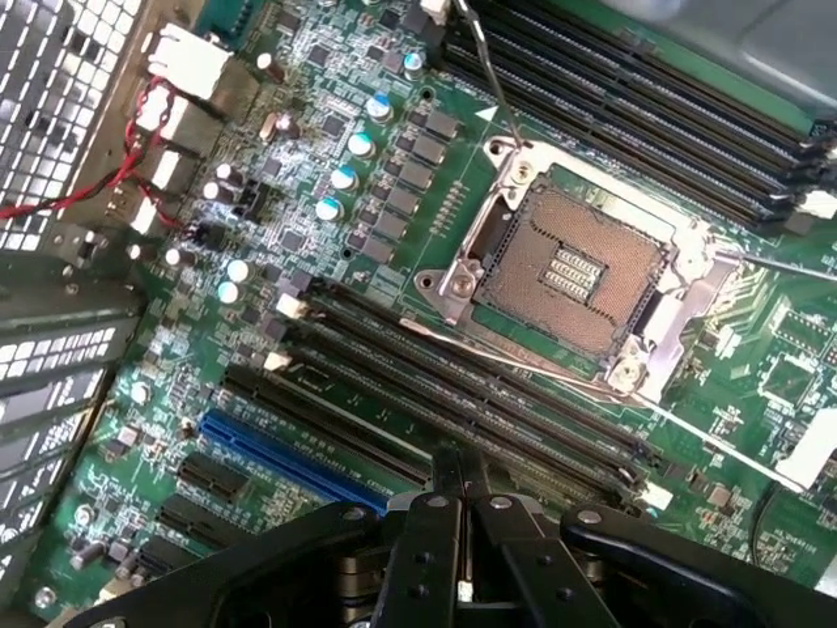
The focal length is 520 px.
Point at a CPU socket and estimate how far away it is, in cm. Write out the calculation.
Position in the image: (582, 258)
Opposite edges: (475, 221), (683, 330)
Apparent span = sqrt((683 - 475)^2 + (330 - 221)^2) = 235 px
Physical span ≈ 8.4 cm
Depth = focal length * physical span / apparent span = 520 * 8.4 / 235 = 18.6 cm
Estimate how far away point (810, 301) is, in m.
0.190
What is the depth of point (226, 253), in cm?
20.2
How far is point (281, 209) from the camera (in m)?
0.199
